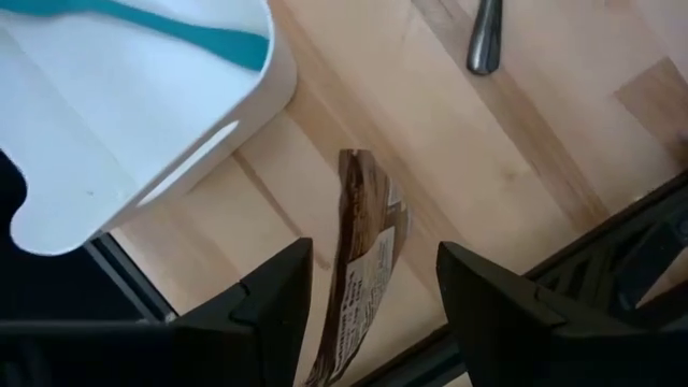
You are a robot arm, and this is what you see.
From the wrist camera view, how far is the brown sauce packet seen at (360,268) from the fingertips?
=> about 11 millimetres
